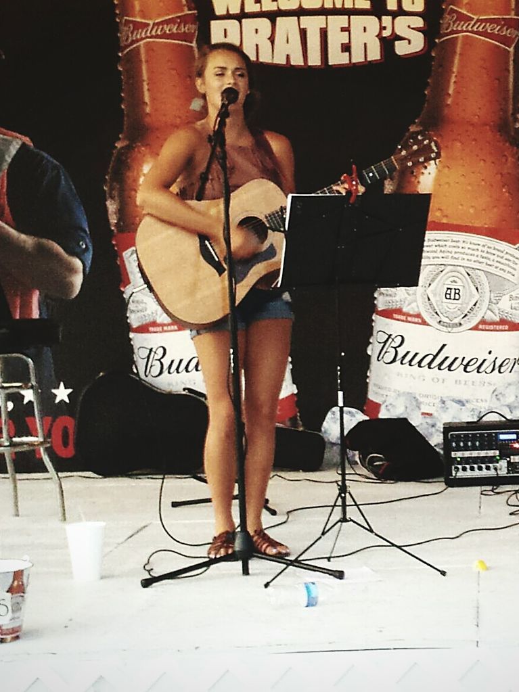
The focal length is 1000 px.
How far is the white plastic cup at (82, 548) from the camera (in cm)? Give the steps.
Endpoints: (85, 521), (85, 583)
Physical span ≈ 17.8 cm
Apparent span = 583 − 521 = 62 px
Depth = focal length × physical span ÷ apparent span = 1000 × 17.8 ÷ 62 = 287.1 cm
